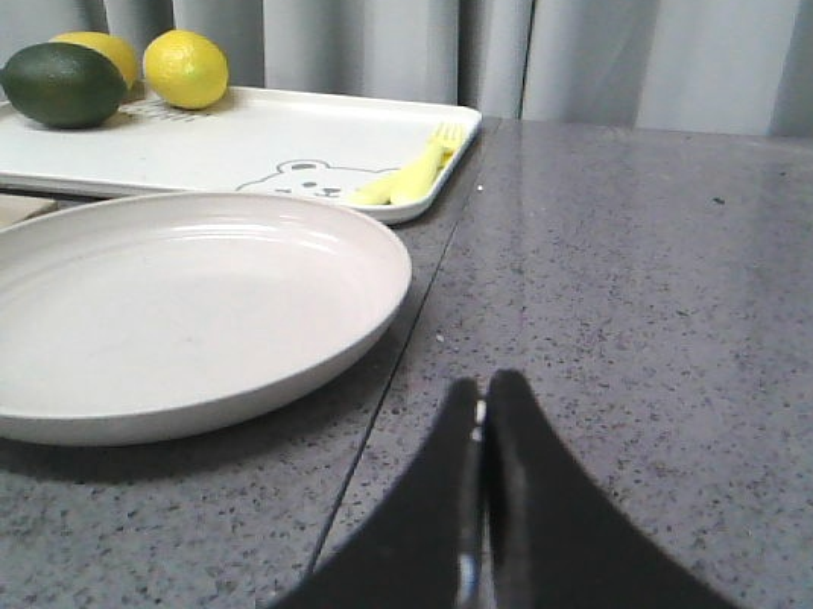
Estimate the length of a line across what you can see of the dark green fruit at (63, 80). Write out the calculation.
Real size ≈ 6.3 cm
Endpoints: (63, 43), (63, 128)
Apparent size = 128 - 43 = 85 px
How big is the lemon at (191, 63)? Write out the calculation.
Real size ≈ 6.2 cm
Endpoints: (159, 96), (212, 43)
Apparent size = √((212 - 159)² + (96 - 43)²) = 75 px
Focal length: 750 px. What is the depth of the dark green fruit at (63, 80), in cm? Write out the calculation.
Distance = focal length × real size / apparent size = 750 × 6.3 / 85 = 55.6 cm
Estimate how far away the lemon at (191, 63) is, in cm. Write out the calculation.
Distance = focal length × real size / apparent size = 750 × 6.2 / 75 = 62.0 cm
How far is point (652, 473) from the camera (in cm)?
25.1
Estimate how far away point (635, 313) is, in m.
0.36
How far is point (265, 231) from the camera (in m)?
0.40
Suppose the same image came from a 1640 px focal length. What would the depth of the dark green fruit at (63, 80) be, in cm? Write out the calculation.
Distance = focal length × real size / apparent size = 1640 × 6.3 / 85 = 121.6 cm
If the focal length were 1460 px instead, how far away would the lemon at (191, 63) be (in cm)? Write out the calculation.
Distance = focal length × real size / apparent size = 1460 × 6.2 / 75 = 120.7 cm
